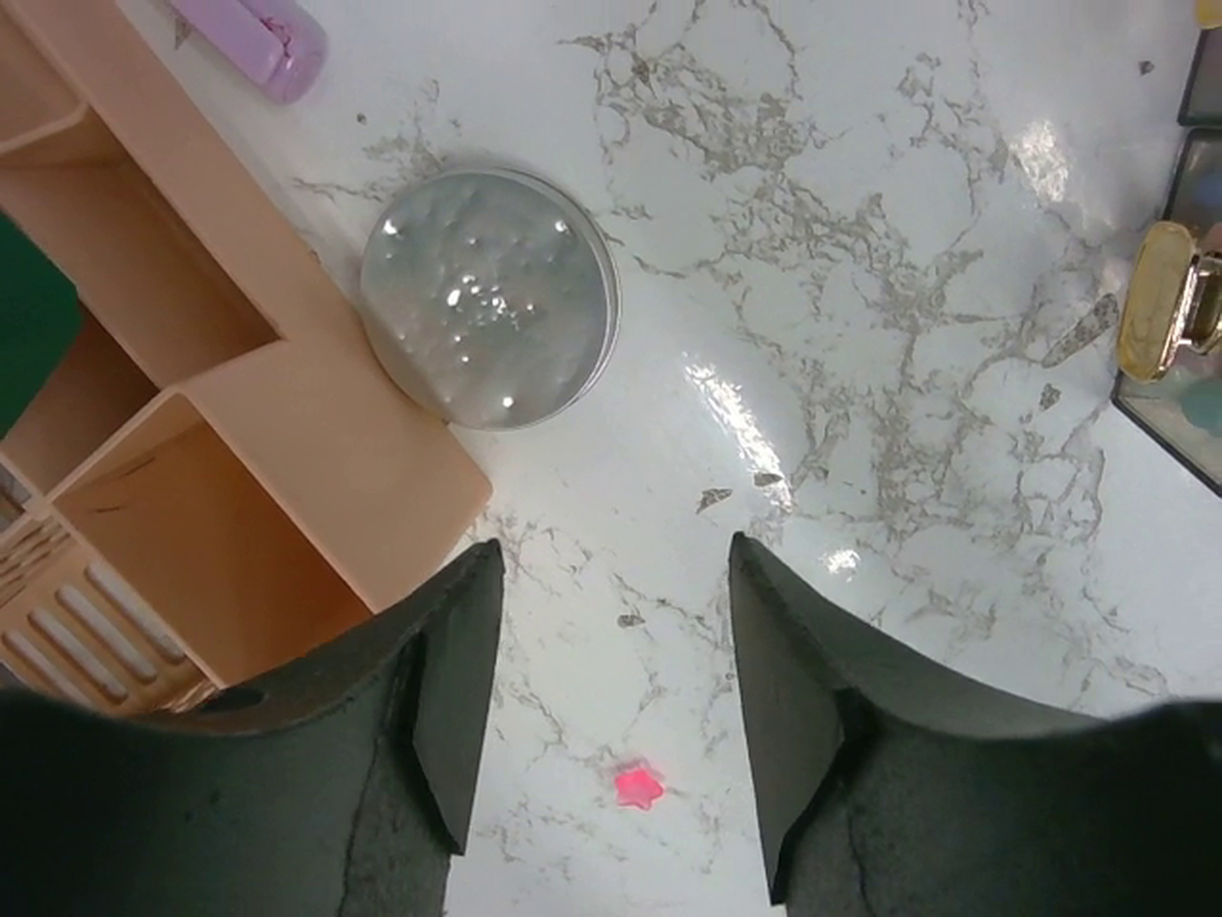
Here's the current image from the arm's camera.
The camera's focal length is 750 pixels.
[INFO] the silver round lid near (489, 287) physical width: 0.08m.
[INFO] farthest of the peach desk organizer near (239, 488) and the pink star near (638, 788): The pink star.
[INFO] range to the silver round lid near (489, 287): 0.24m.
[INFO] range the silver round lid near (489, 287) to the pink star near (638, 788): 0.22m.
